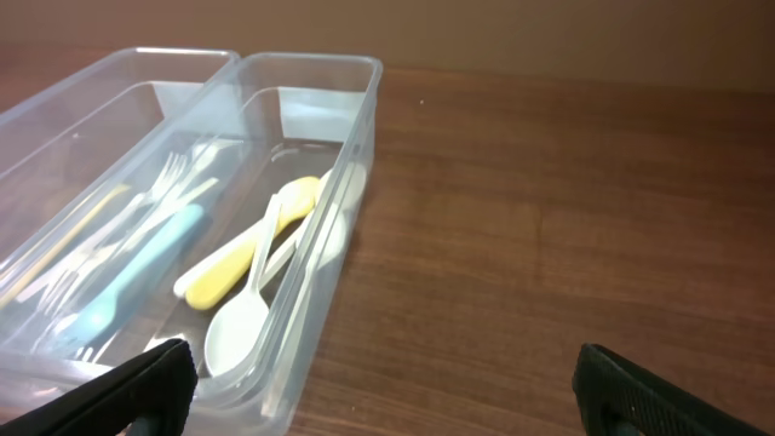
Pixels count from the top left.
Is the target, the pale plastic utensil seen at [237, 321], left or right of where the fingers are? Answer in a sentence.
For the pale plastic utensil seen at [237, 321], it's left.
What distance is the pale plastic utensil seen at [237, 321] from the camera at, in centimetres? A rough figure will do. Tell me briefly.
Estimated at 25 cm.
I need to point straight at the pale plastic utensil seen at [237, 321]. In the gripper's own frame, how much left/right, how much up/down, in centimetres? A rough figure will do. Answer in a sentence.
In the gripper's frame, pointing the fingers straight at the pale plastic utensil seen at [237, 321] calls for a shift of 10 cm to the left and 10 cm down.
